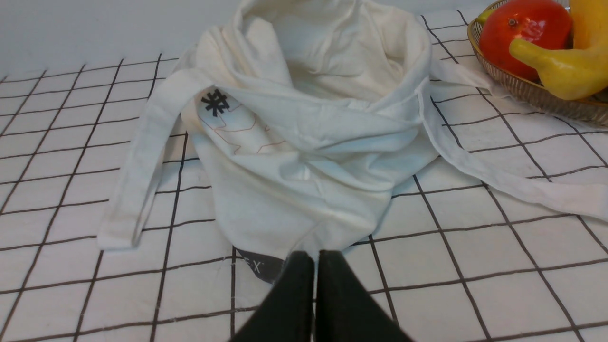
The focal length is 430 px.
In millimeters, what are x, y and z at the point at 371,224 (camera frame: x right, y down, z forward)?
(48, 35, 310)

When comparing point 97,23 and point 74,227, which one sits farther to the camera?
point 97,23

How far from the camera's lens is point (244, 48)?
0.338m

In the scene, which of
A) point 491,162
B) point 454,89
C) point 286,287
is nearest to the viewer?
point 286,287

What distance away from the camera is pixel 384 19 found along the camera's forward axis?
1.380 feet

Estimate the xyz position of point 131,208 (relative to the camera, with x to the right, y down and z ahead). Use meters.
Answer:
(-0.139, 0.026, 0.344)

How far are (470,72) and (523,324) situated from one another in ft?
0.952

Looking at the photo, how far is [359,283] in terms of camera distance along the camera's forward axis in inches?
3.78

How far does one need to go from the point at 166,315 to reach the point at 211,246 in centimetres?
5.6

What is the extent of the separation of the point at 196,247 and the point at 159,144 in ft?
0.330

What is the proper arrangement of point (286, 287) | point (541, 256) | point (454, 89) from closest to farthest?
point (286, 287), point (541, 256), point (454, 89)

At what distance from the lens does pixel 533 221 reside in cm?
30.6

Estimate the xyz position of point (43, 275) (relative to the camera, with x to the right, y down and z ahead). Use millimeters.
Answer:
(-184, 70, 303)

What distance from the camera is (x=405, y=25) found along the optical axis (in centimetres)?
39.1

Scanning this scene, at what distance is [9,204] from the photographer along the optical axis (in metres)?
0.362

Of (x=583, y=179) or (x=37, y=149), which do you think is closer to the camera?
(x=583, y=179)

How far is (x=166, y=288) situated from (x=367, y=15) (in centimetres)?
31.6

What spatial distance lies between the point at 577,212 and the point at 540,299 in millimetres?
85

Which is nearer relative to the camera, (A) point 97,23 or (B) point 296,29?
(B) point 296,29

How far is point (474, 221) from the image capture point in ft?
1.017

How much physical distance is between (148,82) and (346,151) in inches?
11.43

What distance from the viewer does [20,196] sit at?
14.49 inches

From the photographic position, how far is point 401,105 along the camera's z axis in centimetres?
30.8
